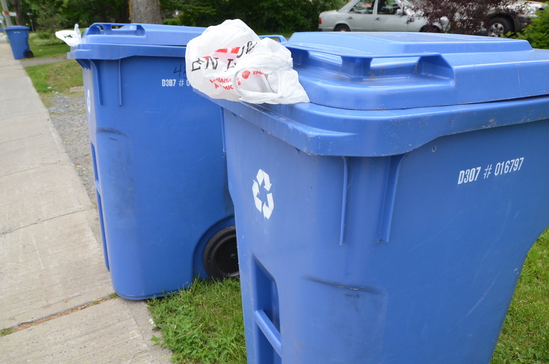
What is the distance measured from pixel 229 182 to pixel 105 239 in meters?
1.74

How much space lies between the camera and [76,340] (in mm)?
2602

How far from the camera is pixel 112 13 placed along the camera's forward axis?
53.5 ft

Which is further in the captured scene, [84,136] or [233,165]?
[84,136]

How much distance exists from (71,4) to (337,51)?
1714 centimetres

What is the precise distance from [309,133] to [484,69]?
22.8 inches

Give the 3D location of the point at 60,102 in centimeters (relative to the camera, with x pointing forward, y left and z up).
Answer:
(916, 472, 175)

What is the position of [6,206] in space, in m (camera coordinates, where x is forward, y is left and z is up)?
(4.54, 2.92, -0.26)

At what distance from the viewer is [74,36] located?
278cm

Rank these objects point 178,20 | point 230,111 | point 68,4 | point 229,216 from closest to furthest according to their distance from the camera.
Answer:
point 230,111, point 229,216, point 68,4, point 178,20

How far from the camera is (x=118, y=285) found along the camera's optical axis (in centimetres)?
286

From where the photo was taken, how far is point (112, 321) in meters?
2.76

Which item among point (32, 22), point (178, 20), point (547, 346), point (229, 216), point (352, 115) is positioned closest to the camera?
point (352, 115)

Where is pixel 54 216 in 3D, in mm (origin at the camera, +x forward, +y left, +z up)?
(4270, 2261, -350)

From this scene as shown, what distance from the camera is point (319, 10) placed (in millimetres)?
18672

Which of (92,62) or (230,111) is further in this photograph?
(92,62)

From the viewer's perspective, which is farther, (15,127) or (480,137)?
(15,127)

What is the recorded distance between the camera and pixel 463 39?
1.69 m

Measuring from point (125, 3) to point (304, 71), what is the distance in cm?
1678

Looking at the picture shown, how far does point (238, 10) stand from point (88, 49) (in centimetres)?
1695

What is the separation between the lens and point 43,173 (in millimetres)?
5410

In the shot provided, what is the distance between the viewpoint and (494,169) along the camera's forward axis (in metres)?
1.34

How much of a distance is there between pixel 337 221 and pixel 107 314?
2236 mm
